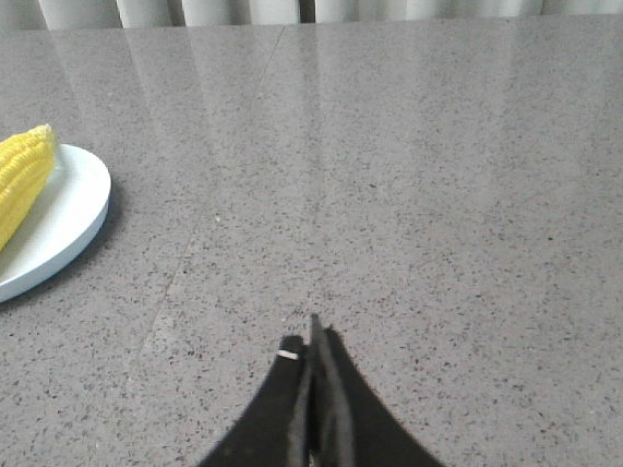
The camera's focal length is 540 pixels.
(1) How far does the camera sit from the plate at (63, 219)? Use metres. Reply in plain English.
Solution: The distance from the camera to the plate at (63, 219) is 0.389 metres.
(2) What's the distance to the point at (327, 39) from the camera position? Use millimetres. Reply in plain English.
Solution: The estimated depth of the point at (327, 39) from the camera is 641 millimetres.
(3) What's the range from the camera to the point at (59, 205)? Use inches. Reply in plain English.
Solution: The z-distance from the camera to the point at (59, 205) is 16.0 inches.
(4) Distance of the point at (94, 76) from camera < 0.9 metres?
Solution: Yes.
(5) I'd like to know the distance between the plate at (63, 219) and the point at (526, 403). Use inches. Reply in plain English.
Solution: Measured in 3D, the distance from the plate at (63, 219) to the point at (526, 403) is 12.7 inches.
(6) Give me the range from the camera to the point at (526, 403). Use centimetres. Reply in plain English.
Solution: The camera sees the point at (526, 403) at a depth of 25.9 centimetres.
